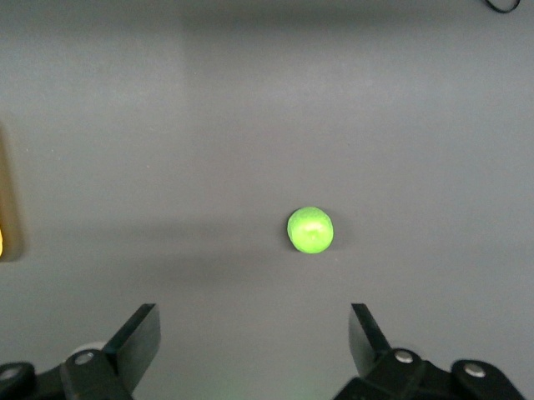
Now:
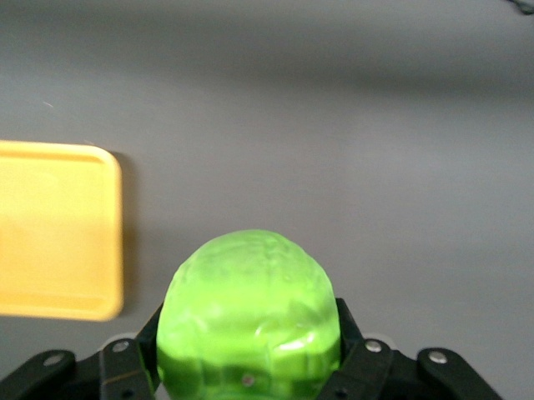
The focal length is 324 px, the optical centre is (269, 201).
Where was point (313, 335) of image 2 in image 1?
out of view
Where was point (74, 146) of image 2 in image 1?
out of view
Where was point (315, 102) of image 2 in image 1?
[144, 49]
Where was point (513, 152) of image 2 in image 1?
[332, 80]
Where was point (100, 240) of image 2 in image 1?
out of view
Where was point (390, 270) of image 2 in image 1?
[235, 198]
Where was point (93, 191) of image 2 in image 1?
out of view
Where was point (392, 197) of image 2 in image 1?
[227, 132]
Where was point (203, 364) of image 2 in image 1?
out of view
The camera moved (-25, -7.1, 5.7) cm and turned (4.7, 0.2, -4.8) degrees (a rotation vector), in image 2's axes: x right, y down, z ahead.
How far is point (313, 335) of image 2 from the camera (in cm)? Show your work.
In image 1: out of view, so can't triangulate
Depth by eye ≈ 10.7 cm
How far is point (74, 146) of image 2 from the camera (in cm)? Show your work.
In image 1: out of view, so can't triangulate
Depth by eye ≈ 47.7 cm
